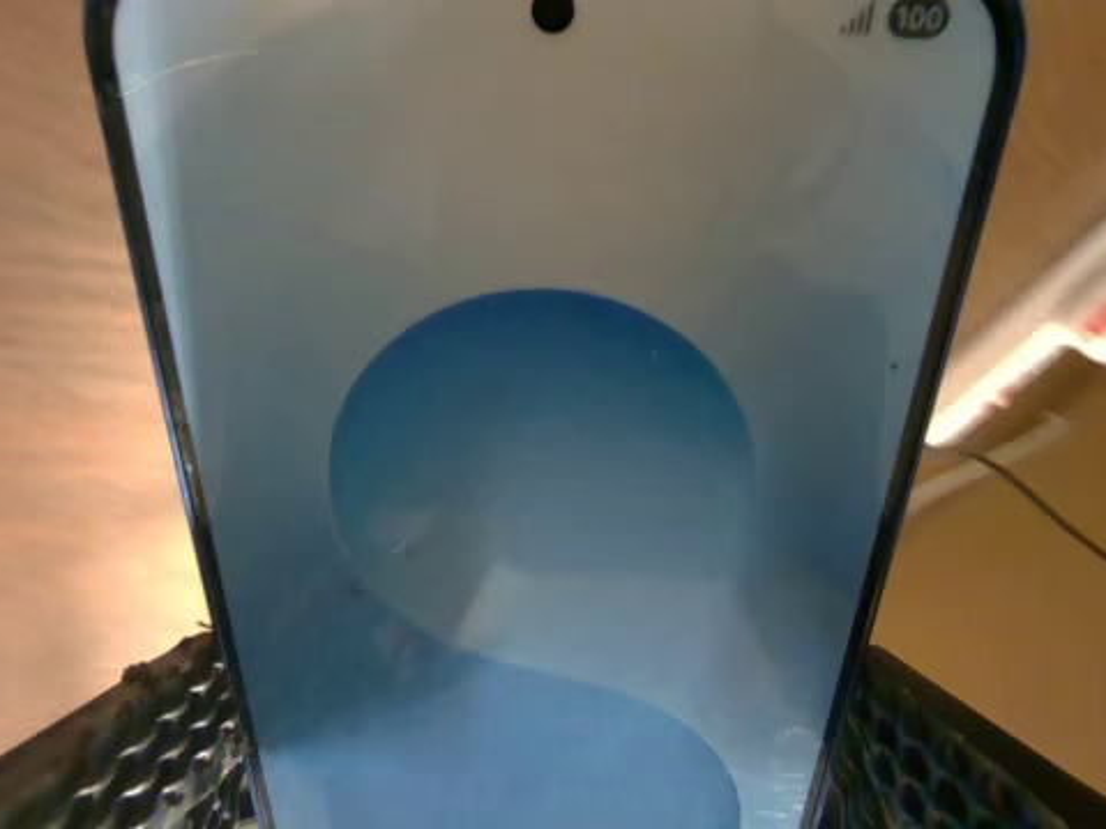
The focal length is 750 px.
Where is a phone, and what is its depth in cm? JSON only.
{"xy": [556, 238], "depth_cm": 6.8}
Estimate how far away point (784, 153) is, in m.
0.065
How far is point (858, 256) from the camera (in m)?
0.068
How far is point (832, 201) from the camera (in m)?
0.067
